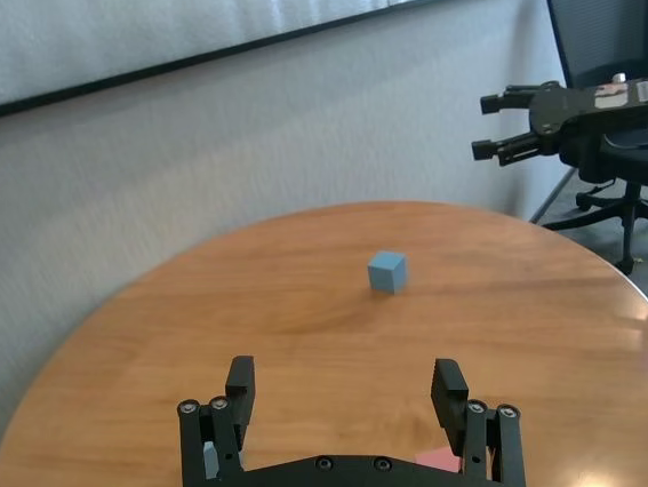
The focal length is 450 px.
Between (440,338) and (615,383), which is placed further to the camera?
(440,338)

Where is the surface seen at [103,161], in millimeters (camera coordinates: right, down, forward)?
(-272, -101, 549)

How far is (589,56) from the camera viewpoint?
1607 millimetres

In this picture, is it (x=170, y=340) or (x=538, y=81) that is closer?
(x=170, y=340)

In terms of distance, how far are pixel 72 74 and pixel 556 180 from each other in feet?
7.296

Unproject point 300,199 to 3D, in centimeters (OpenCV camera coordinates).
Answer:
(-4.5, -8.1, 83.3)

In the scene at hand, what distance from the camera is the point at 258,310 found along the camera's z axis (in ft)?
1.599

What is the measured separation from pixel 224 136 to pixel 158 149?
11.3cm

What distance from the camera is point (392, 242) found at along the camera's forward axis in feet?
1.853

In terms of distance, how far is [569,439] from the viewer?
0.291 meters

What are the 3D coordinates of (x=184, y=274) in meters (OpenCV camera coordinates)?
(-0.185, 0.042, 0.589)

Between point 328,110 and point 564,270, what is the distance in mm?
539

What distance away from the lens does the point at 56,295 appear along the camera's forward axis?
529 millimetres

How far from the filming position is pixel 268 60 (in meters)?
0.721

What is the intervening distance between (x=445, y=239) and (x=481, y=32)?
101.5 centimetres

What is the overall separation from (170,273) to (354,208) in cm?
28.0

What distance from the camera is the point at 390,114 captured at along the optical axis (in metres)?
1.014

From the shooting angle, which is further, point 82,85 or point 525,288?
point 82,85

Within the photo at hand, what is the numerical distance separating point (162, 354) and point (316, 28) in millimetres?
597

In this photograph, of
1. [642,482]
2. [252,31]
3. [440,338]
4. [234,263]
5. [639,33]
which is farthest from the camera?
[639,33]

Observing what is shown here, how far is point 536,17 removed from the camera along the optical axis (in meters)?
1.624

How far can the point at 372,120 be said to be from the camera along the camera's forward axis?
967mm

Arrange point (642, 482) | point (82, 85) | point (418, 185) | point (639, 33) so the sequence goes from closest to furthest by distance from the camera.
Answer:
point (642, 482)
point (82, 85)
point (418, 185)
point (639, 33)
